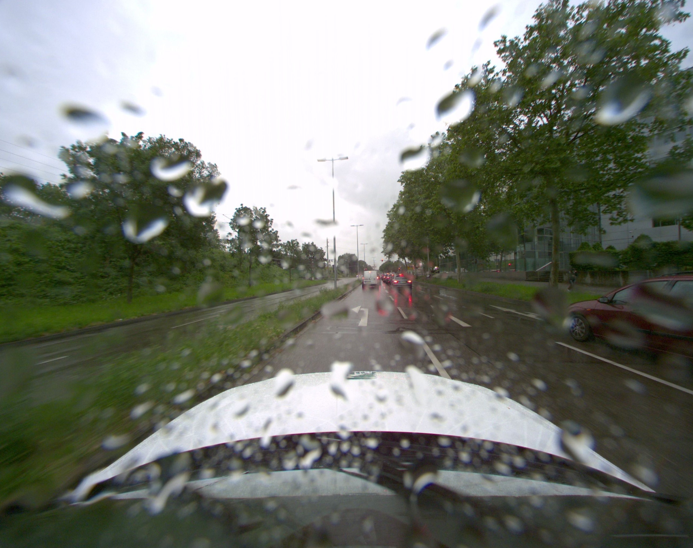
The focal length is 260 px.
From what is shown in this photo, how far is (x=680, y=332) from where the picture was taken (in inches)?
147

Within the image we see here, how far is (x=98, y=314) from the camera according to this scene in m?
11.0

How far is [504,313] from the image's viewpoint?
924 cm

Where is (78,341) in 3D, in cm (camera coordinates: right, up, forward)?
(-932, -231, 923)

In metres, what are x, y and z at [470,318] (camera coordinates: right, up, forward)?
(4.05, -1.43, 8.43)

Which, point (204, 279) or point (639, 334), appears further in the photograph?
point (204, 279)

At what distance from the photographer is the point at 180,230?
52.5 feet

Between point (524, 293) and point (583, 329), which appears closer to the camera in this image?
point (583, 329)

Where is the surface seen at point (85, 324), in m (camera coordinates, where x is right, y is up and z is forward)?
(-9.31, -1.79, 9.48)

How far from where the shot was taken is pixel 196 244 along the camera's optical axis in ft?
53.2

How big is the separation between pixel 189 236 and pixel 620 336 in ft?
60.1

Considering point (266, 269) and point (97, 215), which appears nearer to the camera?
point (97, 215)

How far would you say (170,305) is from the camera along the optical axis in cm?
1400

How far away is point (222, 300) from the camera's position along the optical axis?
17.8 meters

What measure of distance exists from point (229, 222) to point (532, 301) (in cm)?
4042

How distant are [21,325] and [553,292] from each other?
69.7 ft

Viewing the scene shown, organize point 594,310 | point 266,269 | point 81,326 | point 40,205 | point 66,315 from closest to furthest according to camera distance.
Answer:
point 594,310 → point 81,326 → point 66,315 → point 266,269 → point 40,205

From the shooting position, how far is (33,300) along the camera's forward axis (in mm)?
13311

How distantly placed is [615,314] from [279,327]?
259 inches

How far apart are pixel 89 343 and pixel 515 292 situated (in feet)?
64.8

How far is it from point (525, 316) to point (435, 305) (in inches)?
153

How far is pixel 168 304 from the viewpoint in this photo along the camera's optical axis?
14.1 m

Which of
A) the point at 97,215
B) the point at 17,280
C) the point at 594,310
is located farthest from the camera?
the point at 17,280
